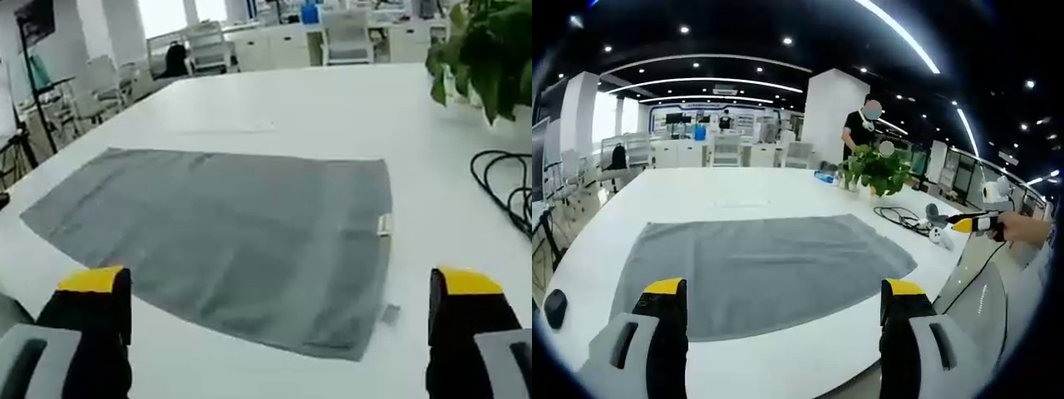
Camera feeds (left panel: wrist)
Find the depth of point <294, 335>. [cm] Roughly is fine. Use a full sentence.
Seen from the camera, point <294, 335> lies at a depth of 26 cm.

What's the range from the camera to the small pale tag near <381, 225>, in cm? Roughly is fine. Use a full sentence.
Relative to the camera, the small pale tag near <381, 225> sits at a depth of 36 cm.

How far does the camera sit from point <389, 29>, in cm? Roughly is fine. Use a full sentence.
Measured from the camera, point <389, 29> is 215 cm away.

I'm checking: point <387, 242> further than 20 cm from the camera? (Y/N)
Y

